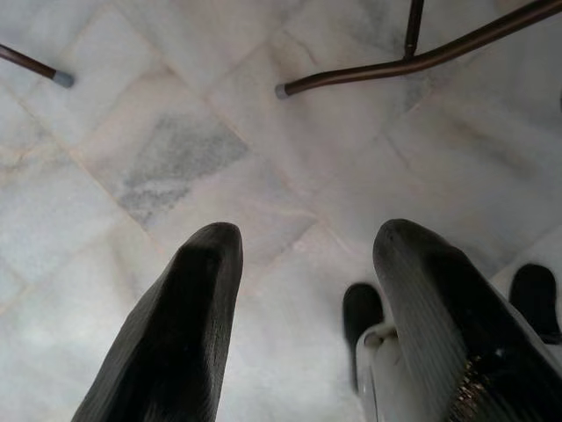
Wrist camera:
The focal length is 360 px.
Guess how far the tiled floor @ (158, 133) is from the lens. -> 68.7 centimetres
Guess how far the spot at pixel (303, 205) is from the lens. -> 66.4 centimetres
Guess how far the spot at pixel (219, 58) is from the lens. -> 69.2 centimetres
Guess how far the spot at pixel (34, 408) is from the lens. -> 66.5 centimetres
